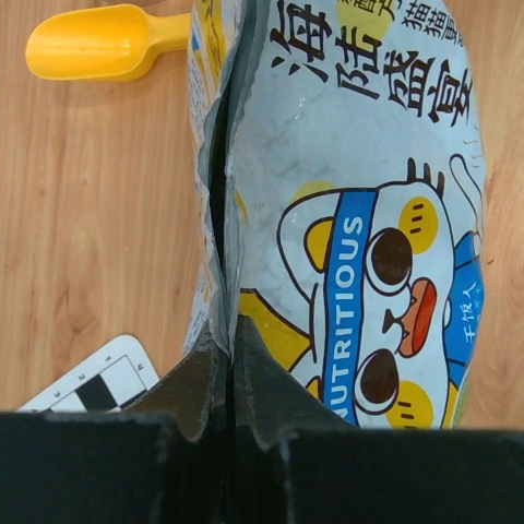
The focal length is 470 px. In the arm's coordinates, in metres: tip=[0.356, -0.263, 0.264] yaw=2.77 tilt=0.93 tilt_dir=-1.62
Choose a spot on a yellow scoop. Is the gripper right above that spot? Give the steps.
Yellow scoop: pixel (103, 43)
Spot straight below the gripper: (351, 282)
Gap right in the picture ~ -0.198 m
Gap up in the picture ~ 0.197 m
Picture right, in the arm's axes = (cos(yaw), sin(yaw)) = (cos(2.77), sin(2.77)) = (-0.932, 0.363)
Picture up, in the arm's axes = (-sin(yaw), cos(yaw)) = (-0.363, -0.932)
Move = gap right * picture right + gap up * picture up = -0.198 * (-0.932, 0.363) + 0.197 * (-0.363, -0.932) = (0.113, -0.255) m
New position = tip + move = (0.356, -0.263) + (0.113, -0.255) = (0.469, -0.518) m
Length of the move = sqrt(0.113**2 + (-0.255)**2) = 0.279 m
Lined up (within 0.02 m)? 0.279 >= 0.02, so no
